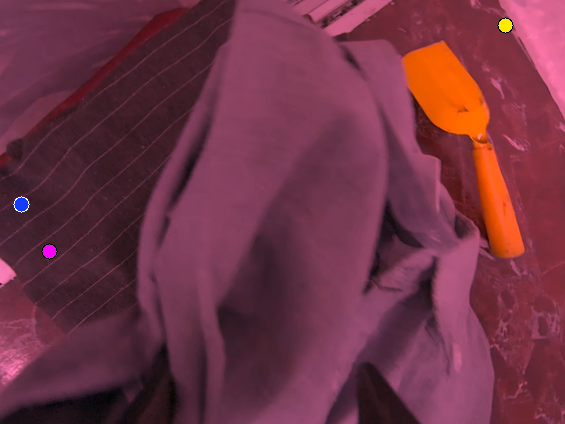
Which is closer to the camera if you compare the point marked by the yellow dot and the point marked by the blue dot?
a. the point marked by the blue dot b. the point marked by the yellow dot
a
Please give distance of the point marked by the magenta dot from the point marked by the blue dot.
1.0 in.
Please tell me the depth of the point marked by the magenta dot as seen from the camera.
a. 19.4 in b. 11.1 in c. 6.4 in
c
